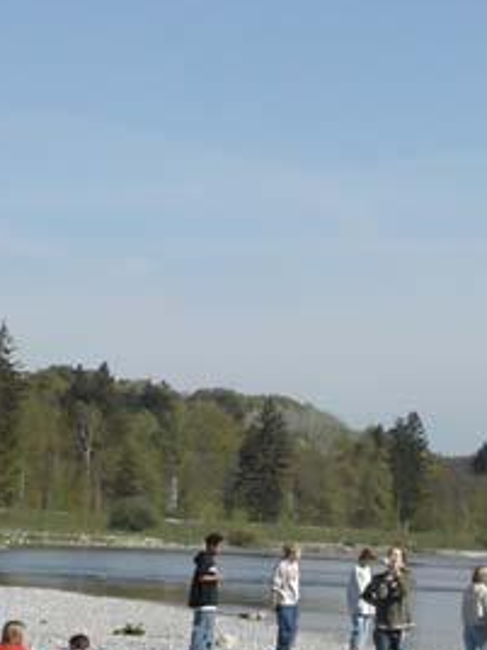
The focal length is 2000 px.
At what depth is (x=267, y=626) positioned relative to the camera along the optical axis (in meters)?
47.7

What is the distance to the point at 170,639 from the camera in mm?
38875

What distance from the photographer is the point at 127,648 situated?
112 feet

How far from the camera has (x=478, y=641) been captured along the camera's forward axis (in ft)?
88.3

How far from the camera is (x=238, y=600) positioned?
6455 cm
